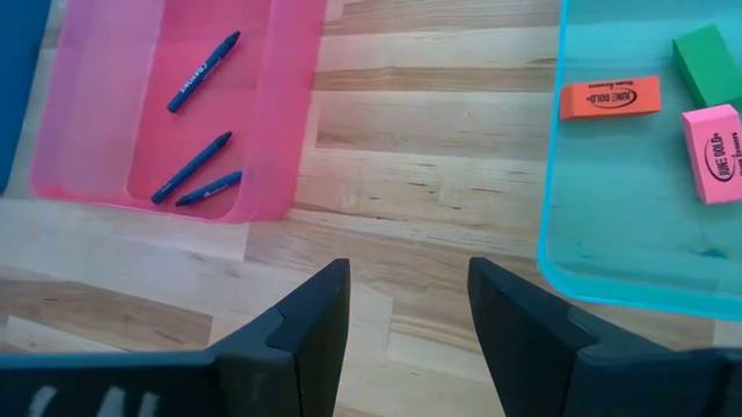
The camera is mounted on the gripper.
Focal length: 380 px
Please determine the vector pointing from the gripper's fingertips to the pink eraser, with components in metres along the camera axes (x right, y down, z forward).
(0.162, -0.061, 0.084)
Along the camera's axes (x right, y down, z forward), how many metres is the blue crayon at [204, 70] from the gripper's fingertips in x, in y, and in z? Make each value positive if it lies on that axis's positive side of the fingertips.
(-0.154, -0.135, 0.200)
